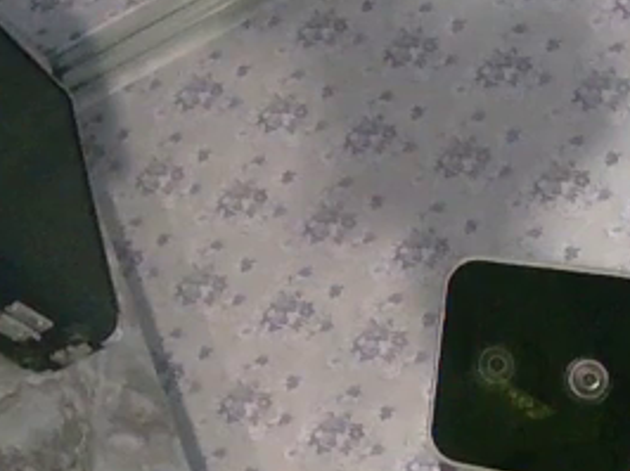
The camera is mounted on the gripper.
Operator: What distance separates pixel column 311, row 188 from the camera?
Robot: 33.2in
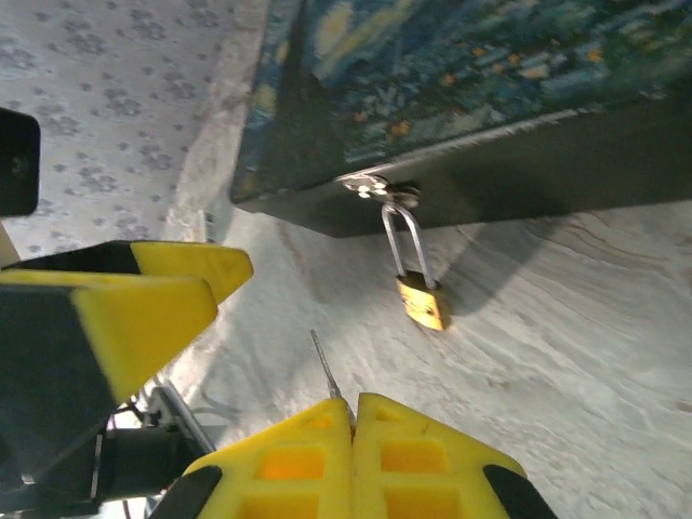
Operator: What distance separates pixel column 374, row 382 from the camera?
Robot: 10.2in
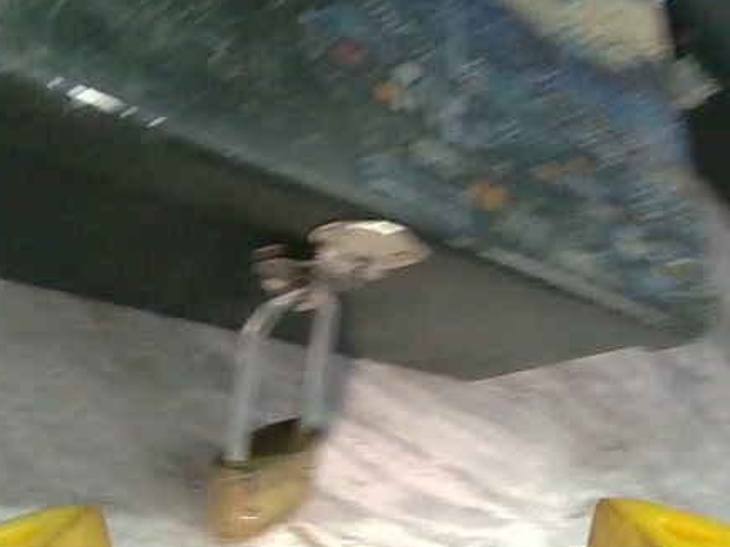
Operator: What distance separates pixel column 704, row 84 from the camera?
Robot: 14.0in
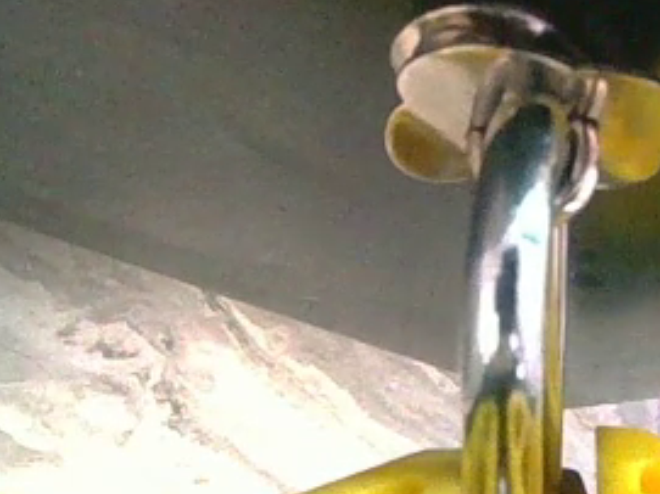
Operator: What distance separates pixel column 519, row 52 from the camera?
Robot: 2.6in
